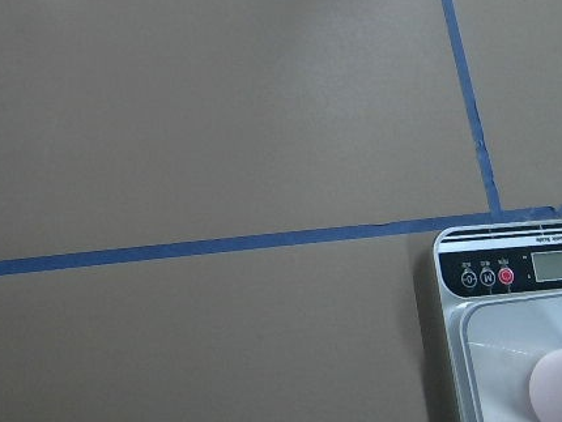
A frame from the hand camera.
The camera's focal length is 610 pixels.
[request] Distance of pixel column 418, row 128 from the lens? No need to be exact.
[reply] 489 mm.
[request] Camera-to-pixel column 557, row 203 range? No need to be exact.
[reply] 502 mm.
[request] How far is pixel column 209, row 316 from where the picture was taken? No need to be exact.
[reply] 420 mm.
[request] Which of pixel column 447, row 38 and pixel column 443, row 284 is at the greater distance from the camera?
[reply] Pixel column 447, row 38.
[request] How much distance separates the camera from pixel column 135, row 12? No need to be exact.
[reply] 456 mm.
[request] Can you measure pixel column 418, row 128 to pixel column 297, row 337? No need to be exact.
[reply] 191 mm.
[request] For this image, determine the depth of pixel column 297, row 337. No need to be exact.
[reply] 431 mm.
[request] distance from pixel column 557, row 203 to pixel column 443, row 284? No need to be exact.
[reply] 132 mm.
